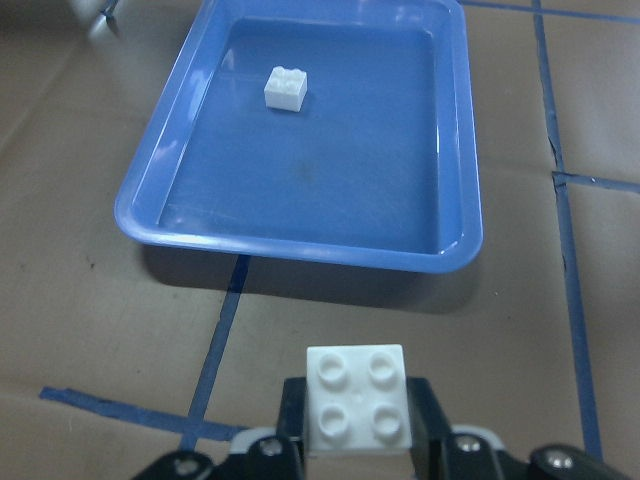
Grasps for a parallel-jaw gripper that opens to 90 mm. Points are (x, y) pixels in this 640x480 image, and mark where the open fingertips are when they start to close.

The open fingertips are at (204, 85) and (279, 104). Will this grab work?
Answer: No

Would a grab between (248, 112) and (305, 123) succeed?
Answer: No

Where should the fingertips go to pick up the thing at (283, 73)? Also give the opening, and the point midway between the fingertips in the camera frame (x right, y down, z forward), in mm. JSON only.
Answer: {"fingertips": [[259, 90], [315, 99]], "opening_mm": 55, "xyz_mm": [-33, -137, 438]}

